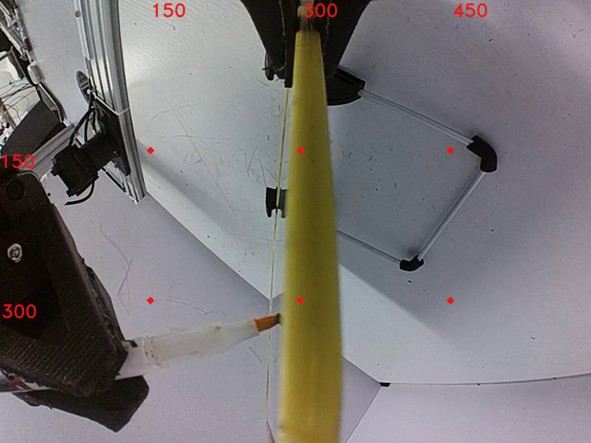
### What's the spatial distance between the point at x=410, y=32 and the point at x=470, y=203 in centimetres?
13.1 cm

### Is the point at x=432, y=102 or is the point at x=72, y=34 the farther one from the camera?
the point at x=72, y=34

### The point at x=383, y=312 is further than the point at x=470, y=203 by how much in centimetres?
20.2 cm

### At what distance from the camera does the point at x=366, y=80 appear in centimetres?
19.6 cm

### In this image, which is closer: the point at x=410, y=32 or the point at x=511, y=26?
the point at x=511, y=26

